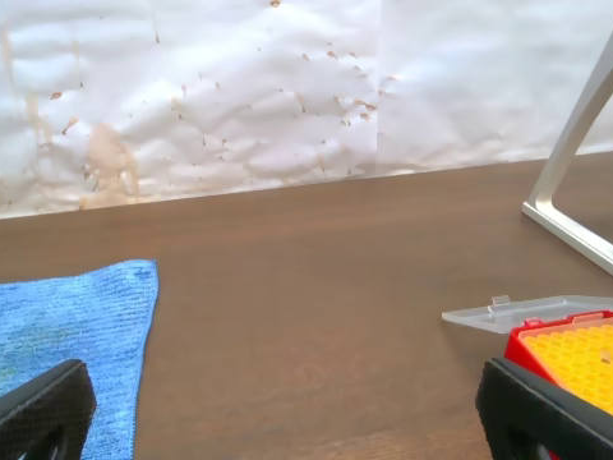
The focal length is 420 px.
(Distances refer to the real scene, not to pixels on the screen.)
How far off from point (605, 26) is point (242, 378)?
0.744 meters

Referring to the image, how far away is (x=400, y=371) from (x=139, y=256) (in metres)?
0.309

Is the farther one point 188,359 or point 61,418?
point 188,359

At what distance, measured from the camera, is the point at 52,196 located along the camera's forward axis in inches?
21.96

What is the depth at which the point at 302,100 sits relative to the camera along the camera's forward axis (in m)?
0.587

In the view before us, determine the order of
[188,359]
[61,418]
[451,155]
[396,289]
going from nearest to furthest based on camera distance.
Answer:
[61,418] → [188,359] → [396,289] → [451,155]

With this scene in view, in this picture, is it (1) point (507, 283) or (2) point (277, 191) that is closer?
(1) point (507, 283)

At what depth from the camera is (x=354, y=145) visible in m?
0.634

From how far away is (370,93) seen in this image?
1.994 feet

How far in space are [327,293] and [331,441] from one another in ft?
0.508

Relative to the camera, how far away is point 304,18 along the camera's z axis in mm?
545

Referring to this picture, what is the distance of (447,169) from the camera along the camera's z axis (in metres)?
0.687

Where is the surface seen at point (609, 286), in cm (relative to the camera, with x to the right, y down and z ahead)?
(28.7, 5.4, 41.3)

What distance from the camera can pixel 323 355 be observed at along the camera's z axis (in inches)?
13.19

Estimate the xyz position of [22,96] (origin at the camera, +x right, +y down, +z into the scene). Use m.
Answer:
(-0.361, -0.170, 0.497)

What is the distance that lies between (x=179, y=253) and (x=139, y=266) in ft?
0.174

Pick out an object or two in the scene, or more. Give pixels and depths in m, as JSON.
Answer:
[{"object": "white wall", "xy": [257, 88], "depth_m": 0.566}, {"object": "tip box", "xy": [608, 364], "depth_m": 0.255}]

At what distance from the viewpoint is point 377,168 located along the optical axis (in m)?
0.658
